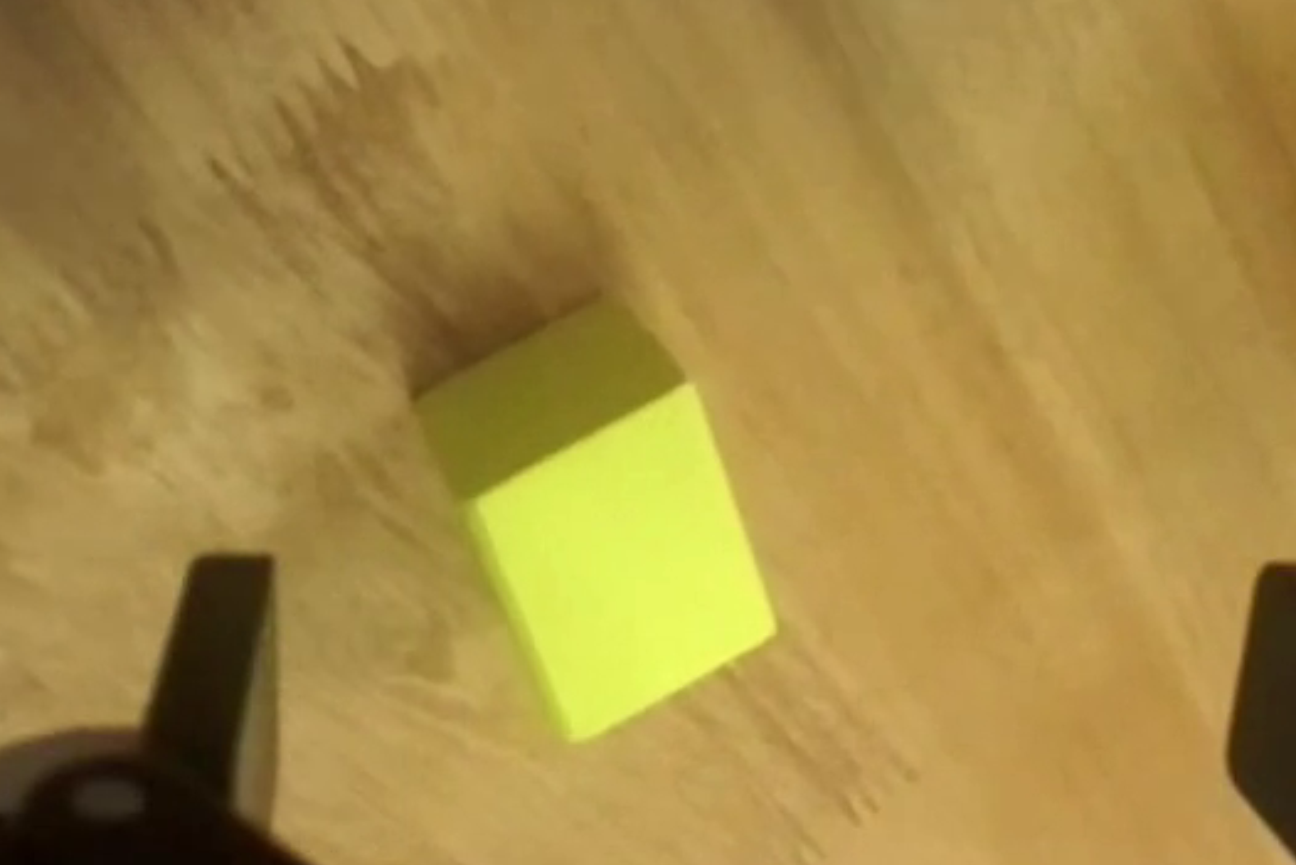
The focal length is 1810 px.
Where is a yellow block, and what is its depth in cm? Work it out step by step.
Position in the image: (567, 432)
Edges: (527, 338), (683, 686)
Span in the image = sqrt((683 - 527)**2 + (686 - 338)**2) = 381 px
True span ~ 4.3 cm
Depth = focal length * true span / span in the image = 1810 * 4.3 / 381 = 20.4 cm
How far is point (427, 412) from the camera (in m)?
0.21
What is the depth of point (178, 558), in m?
0.20
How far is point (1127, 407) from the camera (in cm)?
25.0
